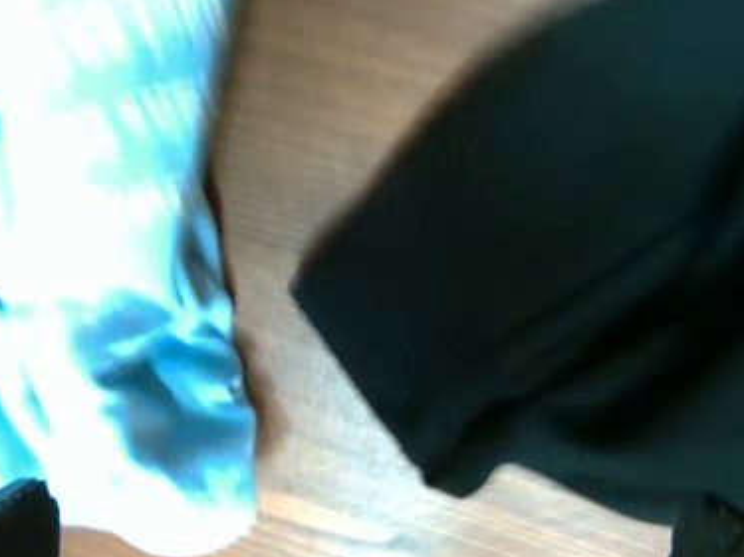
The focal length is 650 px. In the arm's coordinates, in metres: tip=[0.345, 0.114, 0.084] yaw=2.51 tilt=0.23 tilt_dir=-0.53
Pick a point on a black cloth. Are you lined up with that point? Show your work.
Black cloth: pixel (651, 286)
Spot straight below the gripper: (445, 258)
Error right in the image ~ 0.053 m
Error up in the image ~ -0.002 m
Image right, in the arm's axes = (cos(yaw), sin(yaw)) = (cos(2.51), sin(2.51)) = (-0.807, 0.590)
Image up, in the arm's axes = (-sin(yaw), cos(yaw)) = (-0.590, -0.807)
Move = error right * image right + error up * image up = 0.053 * (-0.807, 0.590) + (-0.002) * (-0.590, -0.807) = (-0.042, 0.033) m
New position = tip + move = (0.345, 0.114) + (-0.042, 0.033) = (0.303, 0.147) m
Distance to move = sqrt((-0.042)**2 + 0.033**2) = 0.053 m
Lined up (within 0.02 m)? 0.053 >= 0.02, so no
